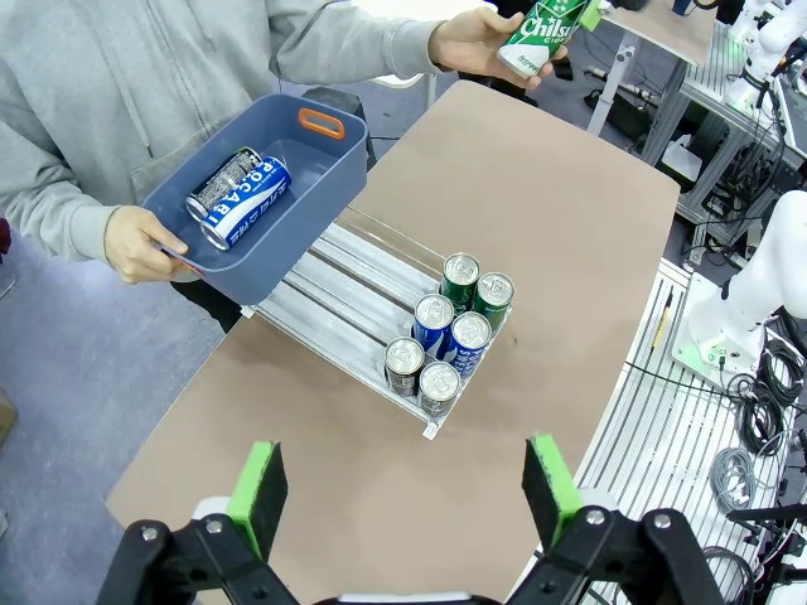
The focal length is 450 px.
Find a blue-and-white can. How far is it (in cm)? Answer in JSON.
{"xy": [469, 340], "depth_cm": 57.5}
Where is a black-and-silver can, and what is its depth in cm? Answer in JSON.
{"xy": [405, 358], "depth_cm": 58.3}
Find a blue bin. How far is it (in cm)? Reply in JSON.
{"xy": [318, 139], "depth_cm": 61.3}
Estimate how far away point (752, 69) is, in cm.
114.5
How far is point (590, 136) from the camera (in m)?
0.954
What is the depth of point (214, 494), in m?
0.610
